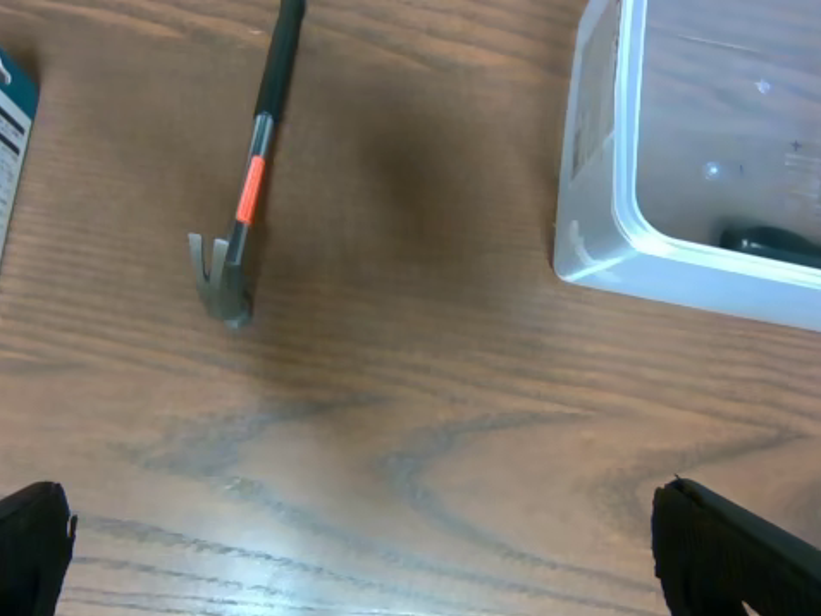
- When listing objects in order starting from the image's left edge, does the hammer near 221,283 come after or before the gripper?
(a) before (b) after
- (a)
- If each half of the frame held a separate inventory, which half's inventory, left or right, would contain the hammer near 221,283?
(a) left (b) right
- (a)
- In a selfie-style mirrored version of this photo, is the black-and-yellow screwdriver near 766,241 on the right side?
(a) yes (b) no
- (b)
- To remove the black-and-yellow screwdriver near 766,241 from the shot by discarding one half, left or right, which half goes?
(a) left (b) right
- (b)
